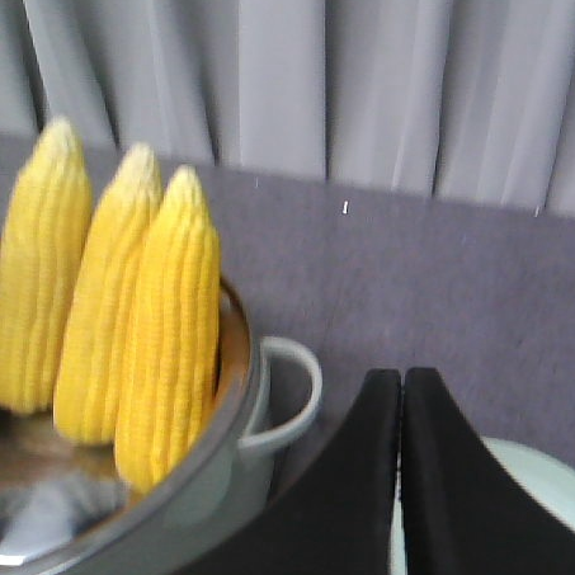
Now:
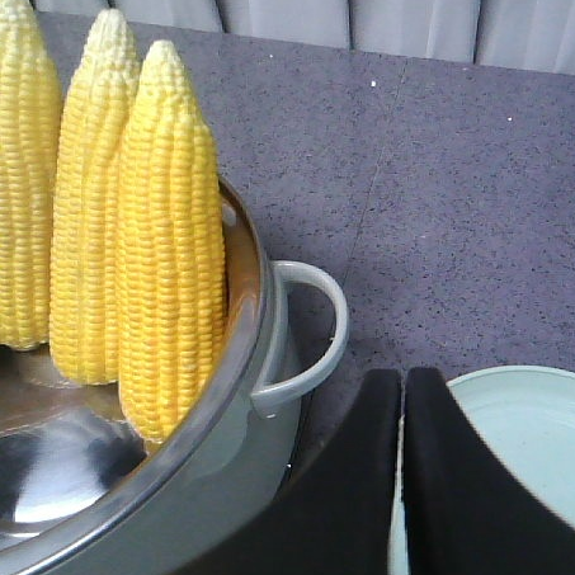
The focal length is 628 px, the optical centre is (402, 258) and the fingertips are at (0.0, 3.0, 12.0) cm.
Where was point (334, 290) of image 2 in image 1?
[311, 362]
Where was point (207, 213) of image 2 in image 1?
[210, 299]
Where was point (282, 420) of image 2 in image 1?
[259, 477]
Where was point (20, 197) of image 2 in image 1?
[47, 284]
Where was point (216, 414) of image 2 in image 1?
[207, 457]
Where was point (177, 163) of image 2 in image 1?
[189, 259]
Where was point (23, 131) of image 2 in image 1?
[59, 232]
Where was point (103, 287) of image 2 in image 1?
[110, 359]
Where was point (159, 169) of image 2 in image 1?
[174, 264]
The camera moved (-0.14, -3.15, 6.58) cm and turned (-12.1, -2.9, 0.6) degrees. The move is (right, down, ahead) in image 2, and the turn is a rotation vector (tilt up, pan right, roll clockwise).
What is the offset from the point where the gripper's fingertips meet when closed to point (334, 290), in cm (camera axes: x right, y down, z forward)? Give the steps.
Match in image 1: (311, 362)
Lens distortion: small
With the camera's turn undone = (311, 362) rotated by (12.1, 2.9, -0.6) degrees = (345, 229)
Disparity in y = 229 - 290 = -61 px
Pixels from centre = 229 - 258 = -29 px
Depth = (focal length * move down - pixels from centre * move ahead) / disparity = (628 * (-3.15) - (-29) * 6.58) / (-61) = (-1978.2 - (-190.82)) / (-61) = -1787.38 / (-61) = 29.3 cm
Right of the camera = (x - centre x) * depth / focal length = (334 - 402) * 29.3 / 628 = -3.2 cm
Down from the camera = (y - centre y) * depth / focal length = (290 - 258) * 29.3 / 628 = 1.5 cm
Offset = (right, down, depth) - fingertips = (-3.2, 1.5, 29.3) - (0.0, 3.0, 12.0) = (-3.2, -1.5, 17.3) cm
Between the fingers? no
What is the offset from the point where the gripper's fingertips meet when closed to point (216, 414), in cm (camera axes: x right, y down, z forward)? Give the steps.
Match in image 1: (207, 457)
Lens distortion: small
With the camera's turn undone = (207, 457) rotated by (12.1, 2.9, -0.6) degrees = (250, 318)
Disparity in y = 318 - 414 = -96 px
Pixels from centre = 318 - 258 = 60 px
Depth = (focal length * move down - pixels from centre * move ahead) / disparity = (628 * (-3.15) - 60 * 6.58) / (-96) = (-1978.2 - 394.8) / (-96) = -2373 / (-96) = 24.7 cm
Right of the camera = (x - centre x) * depth / focal length = (216 - 402) * 24.7 / 628 = -7.3 cm
Down from the camera = (y - centre y) * depth / focal length = (414 - 258) * 24.7 / 628 = 6.1 cm
Offset = (right, down, depth) - fingertips = (-7.3, 6.1, 24.7) - (0.0, 3.0, 12.0) = (-7.3, 3.1, 12.7) cm
Between the fingers? no
